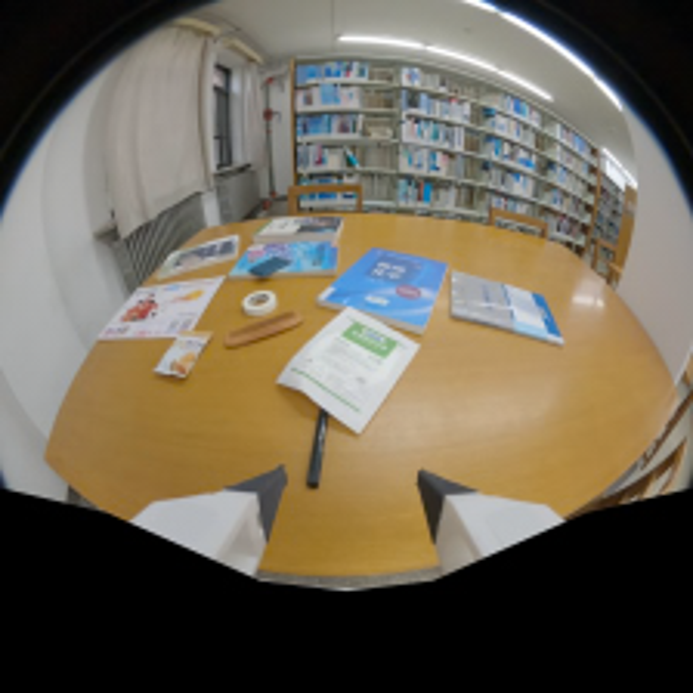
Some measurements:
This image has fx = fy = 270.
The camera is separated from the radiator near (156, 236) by 1.37m.
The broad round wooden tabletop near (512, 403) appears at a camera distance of 0.33m.
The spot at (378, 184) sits 2.33m from the camera.
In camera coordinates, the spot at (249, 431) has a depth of 0.31m.
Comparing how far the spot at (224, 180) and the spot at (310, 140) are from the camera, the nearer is the spot at (310, 140).
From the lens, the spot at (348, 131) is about 1.89m away.
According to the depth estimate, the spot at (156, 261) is 1.43m from the camera.
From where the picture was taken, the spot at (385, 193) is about 2.40m away.
